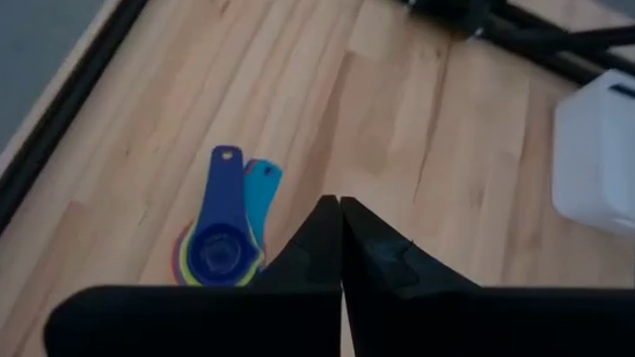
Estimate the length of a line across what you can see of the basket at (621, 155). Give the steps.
Actual span ≈ 21.2 cm
Edge pixels: (615, 70), (615, 231)
Apparent span = 231 - 70 = 161 px
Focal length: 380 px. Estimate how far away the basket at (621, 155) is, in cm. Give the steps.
Distance = focal length * actual span / apparent span = 380 * 21.2 / 161 = 50.0 cm
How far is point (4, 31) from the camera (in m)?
1.184
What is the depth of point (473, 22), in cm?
51.7
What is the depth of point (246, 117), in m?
0.432
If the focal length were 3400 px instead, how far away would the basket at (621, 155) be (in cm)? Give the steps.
Distance = focal length * actual span / apparent span = 3400 * 21.2 / 161 = 447.7 cm
